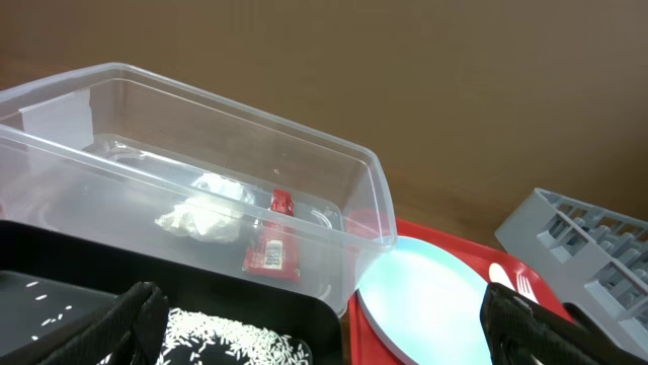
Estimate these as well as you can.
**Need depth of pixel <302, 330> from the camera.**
26.7 centimetres.

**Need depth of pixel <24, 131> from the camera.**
25.8 centimetres.

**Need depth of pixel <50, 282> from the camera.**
23.7 centimetres.

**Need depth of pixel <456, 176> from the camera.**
66.9 centimetres.

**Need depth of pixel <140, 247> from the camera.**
26.9 centimetres.

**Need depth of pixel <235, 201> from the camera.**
22.6 centimetres.

